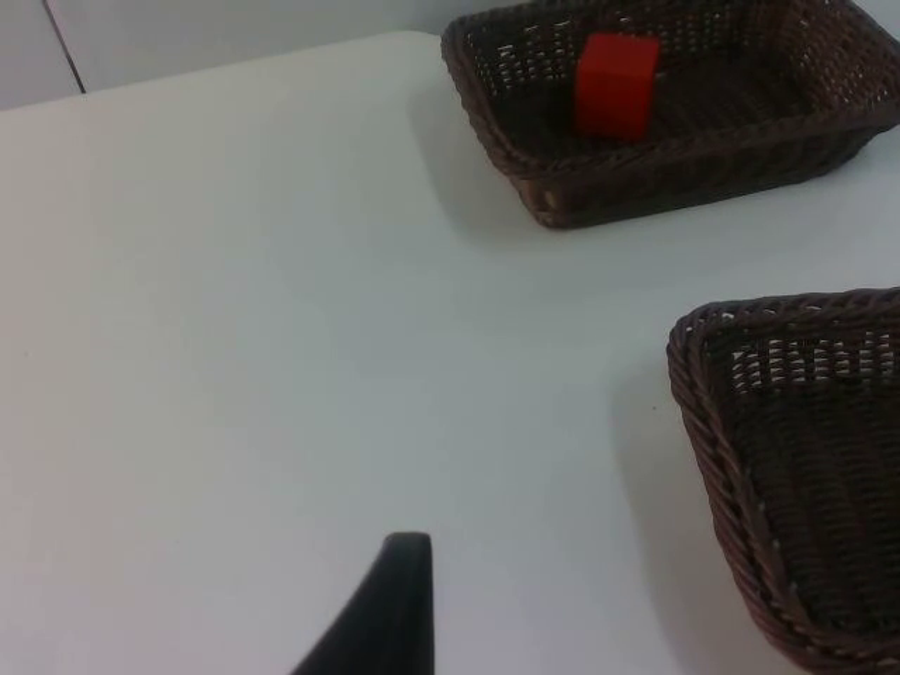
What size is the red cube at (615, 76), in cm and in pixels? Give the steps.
Physical size ≈ 6.6 cm
Endpoints: (607, 136), (621, 35)
Size in pixels = √((621 - 607)² + (136 - 35)²) = 102 px
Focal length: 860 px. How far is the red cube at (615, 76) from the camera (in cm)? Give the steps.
Distance = focal length · physical size / size in pixels = 860 · 6.6 / 102 = 55.6 cm
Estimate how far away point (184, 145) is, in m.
0.654
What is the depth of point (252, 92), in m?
0.696
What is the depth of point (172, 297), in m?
0.552
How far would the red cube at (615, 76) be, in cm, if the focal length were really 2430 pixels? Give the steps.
Distance = focal length · physical size / size in pixels = 2430 · 6.6 / 102 = 157.2 cm
